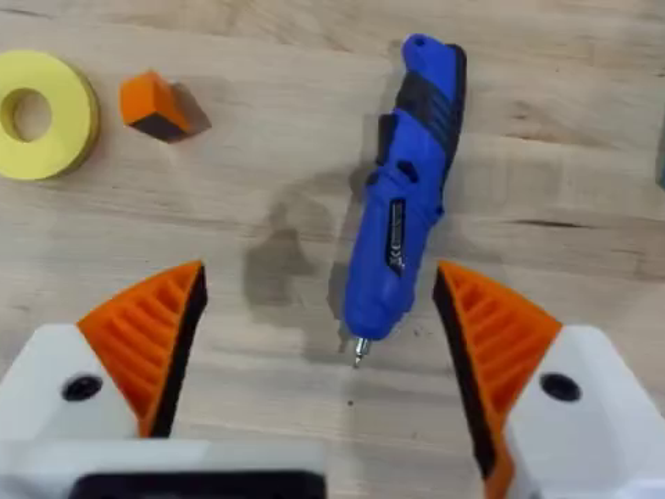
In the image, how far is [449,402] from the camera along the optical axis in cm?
38.9

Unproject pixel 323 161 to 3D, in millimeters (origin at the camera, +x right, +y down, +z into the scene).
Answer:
(-7, -64, 367)

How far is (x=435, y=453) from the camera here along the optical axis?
0.39 metres

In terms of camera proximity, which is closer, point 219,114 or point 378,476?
point 219,114

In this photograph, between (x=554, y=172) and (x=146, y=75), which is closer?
(x=146, y=75)

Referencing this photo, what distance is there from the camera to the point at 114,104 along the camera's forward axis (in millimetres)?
354

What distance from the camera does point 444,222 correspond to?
376 millimetres

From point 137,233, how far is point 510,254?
0.27m

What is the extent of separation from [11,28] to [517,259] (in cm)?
40.1

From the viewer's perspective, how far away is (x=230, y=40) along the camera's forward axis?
355mm

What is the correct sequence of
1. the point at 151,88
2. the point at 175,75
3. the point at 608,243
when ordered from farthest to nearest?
1. the point at 608,243
2. the point at 175,75
3. the point at 151,88

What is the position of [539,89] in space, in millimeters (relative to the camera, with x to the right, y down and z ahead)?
(149, -116, 371)

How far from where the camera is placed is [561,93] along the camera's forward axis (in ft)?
1.22

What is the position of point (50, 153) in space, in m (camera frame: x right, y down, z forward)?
(-0.195, -0.067, 0.340)

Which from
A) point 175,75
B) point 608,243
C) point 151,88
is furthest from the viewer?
point 608,243

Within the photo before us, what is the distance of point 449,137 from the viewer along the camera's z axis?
13.21 inches

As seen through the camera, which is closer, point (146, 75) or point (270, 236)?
point (146, 75)

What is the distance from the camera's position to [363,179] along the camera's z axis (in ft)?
1.21

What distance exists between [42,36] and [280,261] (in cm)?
23.3

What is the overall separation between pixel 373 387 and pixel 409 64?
23.3 centimetres

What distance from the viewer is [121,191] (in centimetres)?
36.0

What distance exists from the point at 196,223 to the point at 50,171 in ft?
0.34

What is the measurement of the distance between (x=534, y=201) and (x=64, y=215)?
34.3 cm
